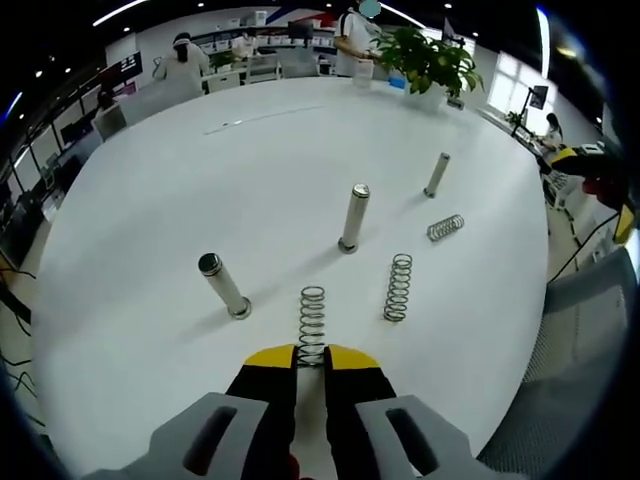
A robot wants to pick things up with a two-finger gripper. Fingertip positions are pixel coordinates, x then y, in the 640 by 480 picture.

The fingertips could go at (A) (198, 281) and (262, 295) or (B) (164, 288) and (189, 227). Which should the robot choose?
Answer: A

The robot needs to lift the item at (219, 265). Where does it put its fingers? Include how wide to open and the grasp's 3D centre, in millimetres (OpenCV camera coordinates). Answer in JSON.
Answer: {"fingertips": [[203, 306], [250, 273]], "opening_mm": 34, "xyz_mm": [-50, 23, 113]}

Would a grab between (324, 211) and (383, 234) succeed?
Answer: Yes

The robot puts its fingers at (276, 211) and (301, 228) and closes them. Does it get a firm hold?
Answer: No

